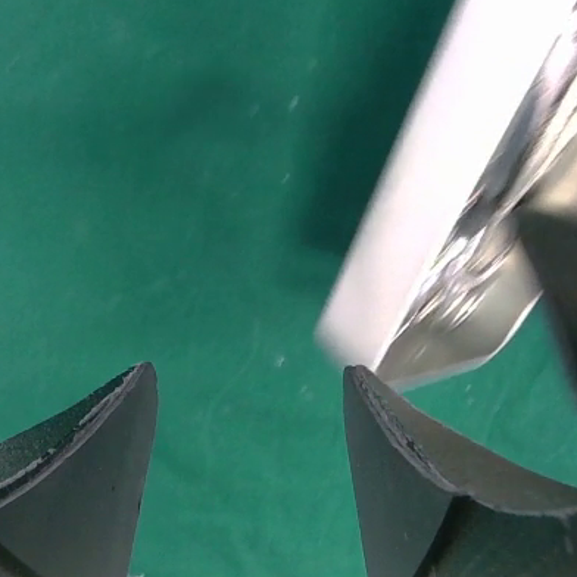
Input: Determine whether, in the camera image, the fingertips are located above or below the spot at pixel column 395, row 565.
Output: In the camera image, the fingertips are above the spot at pixel column 395, row 565.
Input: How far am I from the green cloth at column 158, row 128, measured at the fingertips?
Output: 10.4 cm in a straight line.
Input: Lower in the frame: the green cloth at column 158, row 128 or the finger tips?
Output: In the frame, the finger tips appear lower than the green cloth at column 158, row 128.
